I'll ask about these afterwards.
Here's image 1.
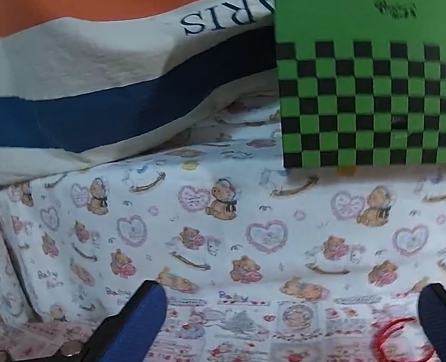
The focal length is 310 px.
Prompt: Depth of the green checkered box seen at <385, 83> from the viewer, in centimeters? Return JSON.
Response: {"estimate_cm": 18.0}

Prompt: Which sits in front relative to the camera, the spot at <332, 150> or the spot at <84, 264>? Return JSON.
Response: {"estimate": "spot at <332, 150>"}

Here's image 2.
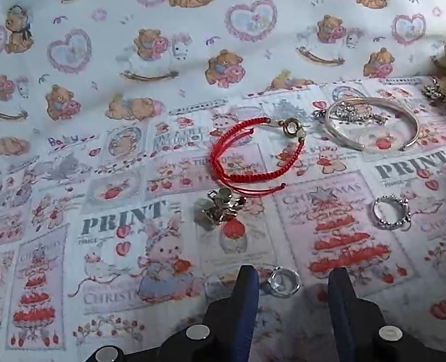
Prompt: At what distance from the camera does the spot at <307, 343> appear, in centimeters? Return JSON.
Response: {"estimate_cm": 10.4}

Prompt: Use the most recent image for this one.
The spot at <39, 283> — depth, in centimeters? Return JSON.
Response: {"estimate_cm": 14.8}

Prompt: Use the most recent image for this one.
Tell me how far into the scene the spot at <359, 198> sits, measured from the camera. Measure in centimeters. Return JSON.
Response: {"estimate_cm": 14.9}

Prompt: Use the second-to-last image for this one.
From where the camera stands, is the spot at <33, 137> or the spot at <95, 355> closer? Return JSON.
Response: {"estimate": "spot at <95, 355>"}

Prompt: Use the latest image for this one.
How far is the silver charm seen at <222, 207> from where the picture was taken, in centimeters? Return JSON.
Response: {"estimate_cm": 15.5}

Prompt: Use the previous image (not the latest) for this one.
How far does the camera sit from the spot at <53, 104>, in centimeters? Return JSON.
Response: {"estimate_cm": 26.2}

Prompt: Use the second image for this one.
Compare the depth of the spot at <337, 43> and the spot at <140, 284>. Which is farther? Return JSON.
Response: {"estimate": "spot at <337, 43>"}

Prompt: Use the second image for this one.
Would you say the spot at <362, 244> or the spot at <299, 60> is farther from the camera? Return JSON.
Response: {"estimate": "spot at <299, 60>"}

